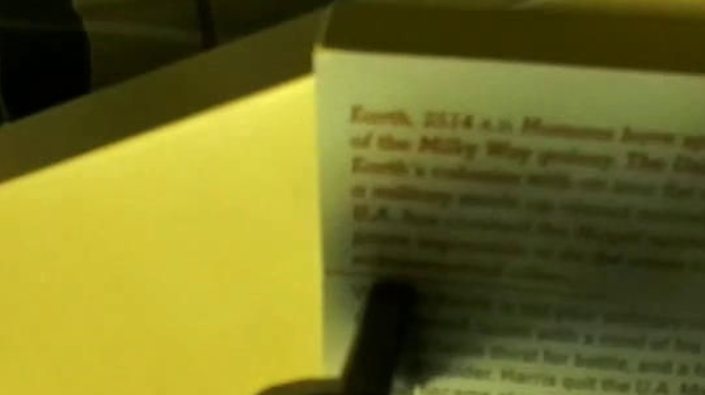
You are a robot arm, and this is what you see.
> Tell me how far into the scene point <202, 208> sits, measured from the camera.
186 mm.
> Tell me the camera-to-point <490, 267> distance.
152 mm.
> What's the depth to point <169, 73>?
204 mm.
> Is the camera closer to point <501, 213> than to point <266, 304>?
Yep.
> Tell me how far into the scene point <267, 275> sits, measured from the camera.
190 mm.
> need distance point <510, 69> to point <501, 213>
24 mm.
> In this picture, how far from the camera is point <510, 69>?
136 mm.
